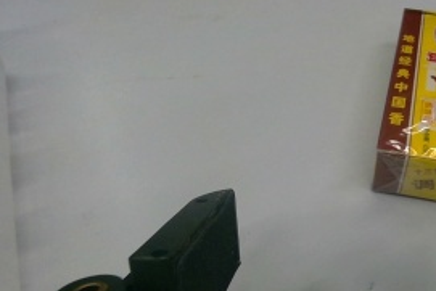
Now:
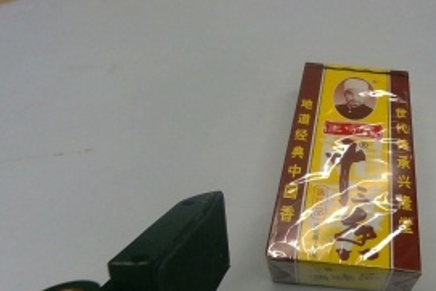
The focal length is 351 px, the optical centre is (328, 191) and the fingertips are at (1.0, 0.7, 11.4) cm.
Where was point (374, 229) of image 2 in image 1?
out of view
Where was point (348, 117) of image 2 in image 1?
out of view
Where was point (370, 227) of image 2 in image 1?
out of view
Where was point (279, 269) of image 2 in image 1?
[386, 168]
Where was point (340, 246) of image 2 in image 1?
out of view
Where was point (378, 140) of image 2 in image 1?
out of view
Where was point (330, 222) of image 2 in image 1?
out of view
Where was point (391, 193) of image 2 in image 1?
out of view
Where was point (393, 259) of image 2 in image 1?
out of view
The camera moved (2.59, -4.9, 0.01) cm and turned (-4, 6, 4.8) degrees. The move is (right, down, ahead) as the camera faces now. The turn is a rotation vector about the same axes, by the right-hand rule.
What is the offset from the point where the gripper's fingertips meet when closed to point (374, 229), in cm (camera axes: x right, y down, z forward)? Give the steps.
In image 1: out of view, so can't triangulate
Depth by eye ≈ 13.6 cm
Right of the camera = (x - centre x) · depth / focal length = (374 - 328) · 13.6 / 351 = 1.8 cm
Down from the camera = (y - centre y) · depth / focal length = (229 - 191) · 13.6 / 351 = 1.5 cm
From the fingertips = (right, down, depth) - fingertips = (1.8, 1.5, 13.6) - (1.0, 0.7, 11.4) = (0.8, 0.8, 2.2) cm
Between the fingers? no
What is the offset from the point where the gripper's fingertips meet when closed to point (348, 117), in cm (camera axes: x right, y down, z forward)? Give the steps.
In image 1: out of view, so can't triangulate
Depth by eye ≈ 17.0 cm
Right of the camera = (x - centre x) · depth / focal length = (348 - 328) · 17.0 / 351 = 1.0 cm
Down from the camera = (y - centre y) · depth / focal length = (117 - 191) · 17.0 / 351 = -3.6 cm
From the fingertips = (right, down, depth) - fingertips = (1.0, -3.6, 17.0) - (1.0, 0.7, 11.4) = (0.0, -4.3, 5.6) cm
Between the fingers? no
